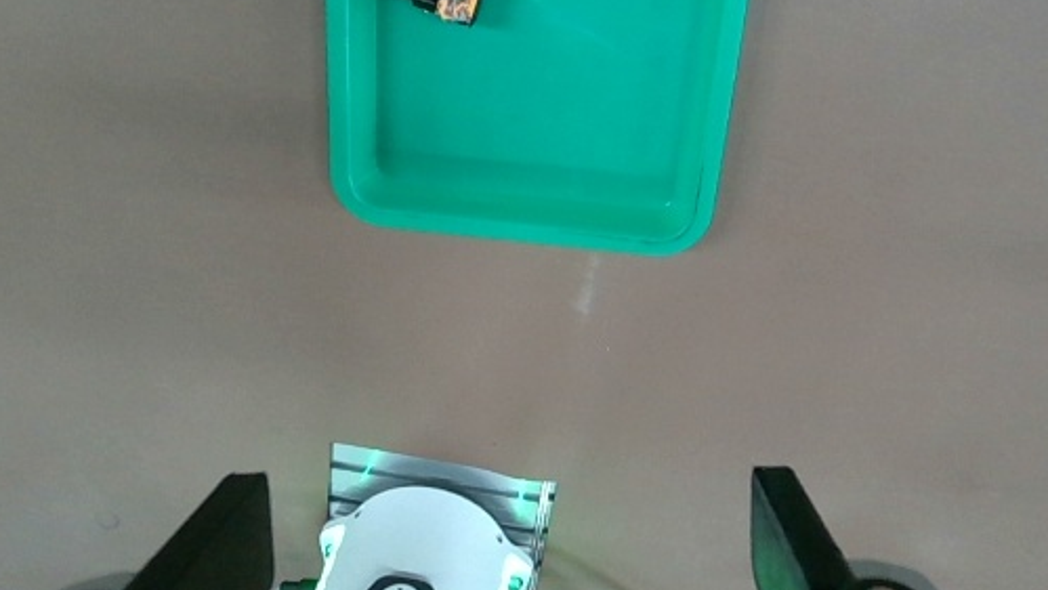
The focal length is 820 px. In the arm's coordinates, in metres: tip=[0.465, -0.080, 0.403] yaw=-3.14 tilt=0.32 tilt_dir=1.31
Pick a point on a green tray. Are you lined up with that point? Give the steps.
Green tray: pixel (563, 120)
Spot straight below the gripper: (601, 31)
Error right in the image ≈ -0.026 m
Error up in the image ≈ -0.062 m
Image right, in the arm's axes = (cos(yaw), sin(yaw)) = (cos(-3.14), sin(-3.14)) = (-1.000, -0.002)
Image up, in the arm's axes = (-sin(yaw), cos(yaw)) = (0.002, -1.000)
Move = error right * image right + error up * image up = -0.026 * (-1.000, -0.002) + (-0.062) * (0.002, -1.000) = (0.026, 0.062) m
Target = tip + move = (0.465, -0.080) + (0.026, 0.062) = (0.491, -0.018) m
Length of the move = sqrt(0.026^2 + 0.062^2) = 0.067 m
Lined up (within 0.02 m)? 0.067 >= 0.02, so no
